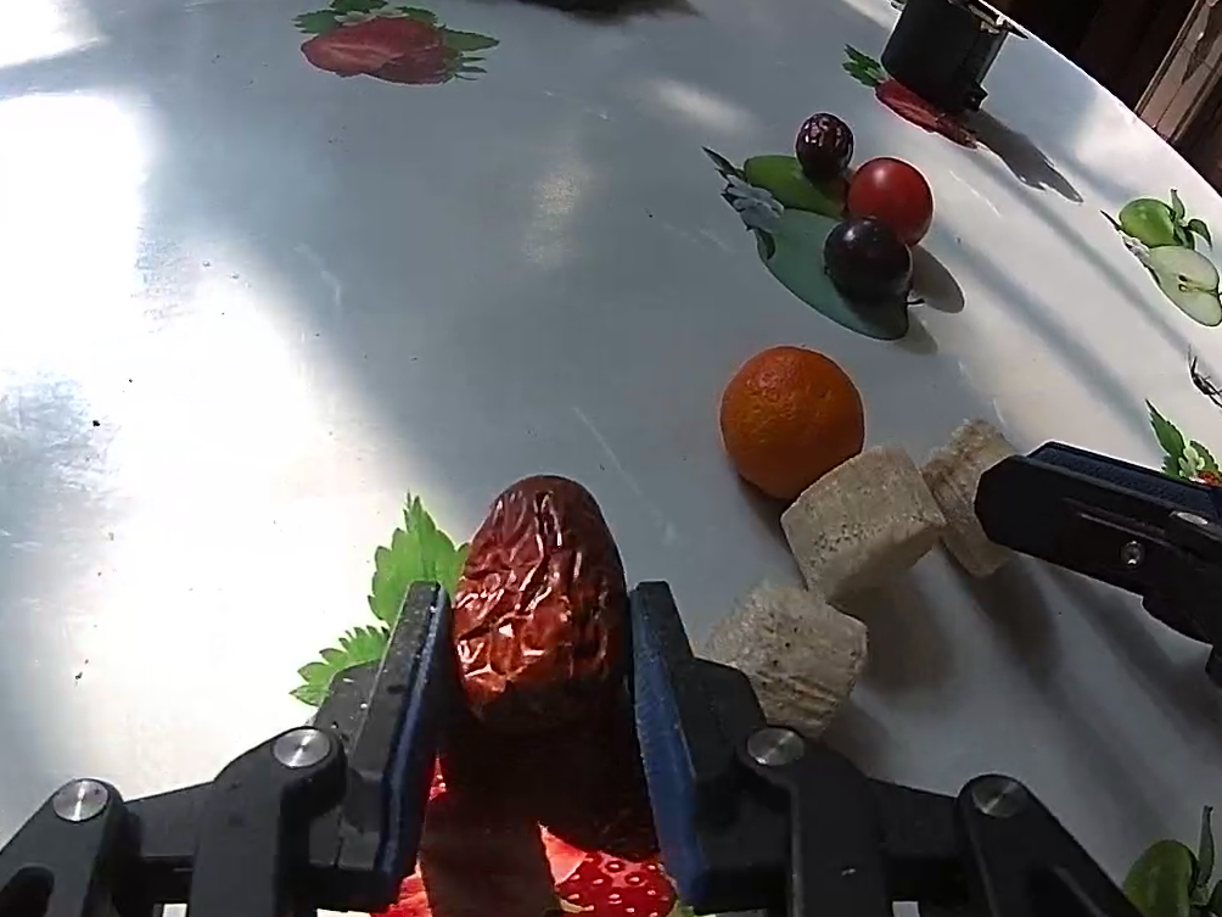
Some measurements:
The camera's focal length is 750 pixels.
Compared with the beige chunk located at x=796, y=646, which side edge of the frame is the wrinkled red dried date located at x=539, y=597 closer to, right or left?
left

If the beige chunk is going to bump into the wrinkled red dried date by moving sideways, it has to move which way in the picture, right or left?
left

